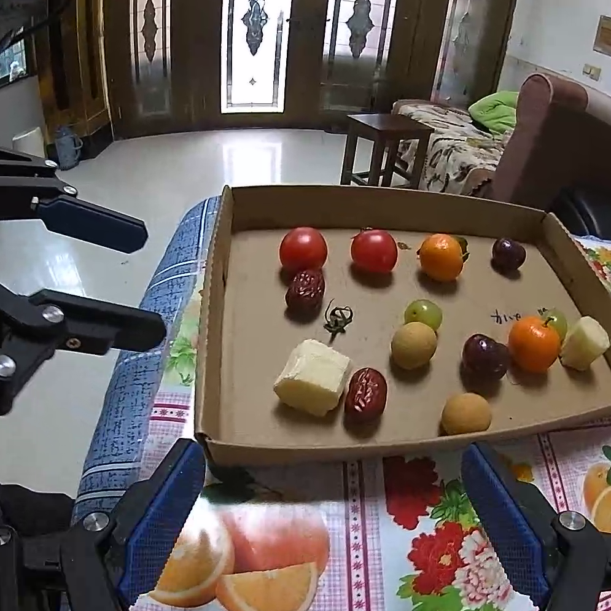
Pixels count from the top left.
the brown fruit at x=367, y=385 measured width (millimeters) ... 20
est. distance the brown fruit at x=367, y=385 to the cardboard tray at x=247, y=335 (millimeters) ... 80
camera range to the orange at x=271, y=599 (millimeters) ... 134
